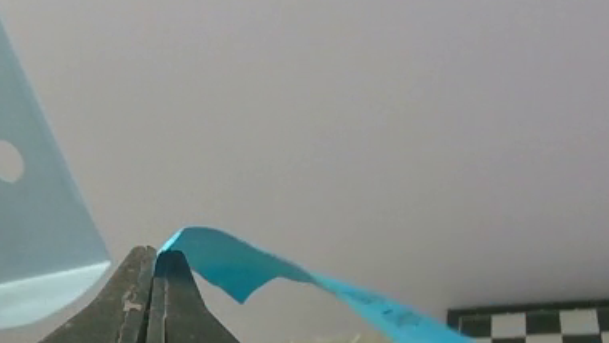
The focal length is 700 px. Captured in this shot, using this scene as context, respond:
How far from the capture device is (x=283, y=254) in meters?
0.90

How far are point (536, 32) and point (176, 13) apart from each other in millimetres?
364

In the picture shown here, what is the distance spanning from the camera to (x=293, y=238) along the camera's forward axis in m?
0.88

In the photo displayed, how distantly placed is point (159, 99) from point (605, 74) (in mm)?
466

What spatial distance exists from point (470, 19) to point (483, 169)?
0.552 ft

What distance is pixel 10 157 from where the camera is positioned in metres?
0.29

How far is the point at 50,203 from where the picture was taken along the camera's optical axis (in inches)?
11.48

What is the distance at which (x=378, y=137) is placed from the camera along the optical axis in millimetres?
790

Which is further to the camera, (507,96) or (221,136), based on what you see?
(221,136)

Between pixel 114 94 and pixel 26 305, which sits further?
pixel 114 94

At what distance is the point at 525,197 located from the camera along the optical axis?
31.18 inches

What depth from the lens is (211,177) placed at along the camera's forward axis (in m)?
0.86

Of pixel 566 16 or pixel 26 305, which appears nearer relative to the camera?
pixel 26 305

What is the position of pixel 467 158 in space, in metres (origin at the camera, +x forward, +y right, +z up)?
(0.781, 0.169, 0.014)

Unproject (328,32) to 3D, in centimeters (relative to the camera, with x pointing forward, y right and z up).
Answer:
(73.9, 2.2, 14.5)

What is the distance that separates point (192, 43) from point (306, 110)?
148mm

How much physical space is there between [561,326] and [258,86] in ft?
1.38

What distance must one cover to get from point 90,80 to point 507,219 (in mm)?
508

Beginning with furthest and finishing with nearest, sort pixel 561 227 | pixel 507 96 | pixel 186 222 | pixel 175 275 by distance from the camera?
pixel 186 222, pixel 561 227, pixel 507 96, pixel 175 275

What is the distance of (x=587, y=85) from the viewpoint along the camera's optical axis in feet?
2.35

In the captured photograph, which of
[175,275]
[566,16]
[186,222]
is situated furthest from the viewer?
[186,222]

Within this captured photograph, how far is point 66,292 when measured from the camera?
292 mm

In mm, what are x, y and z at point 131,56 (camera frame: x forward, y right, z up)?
(795, -204, 136)
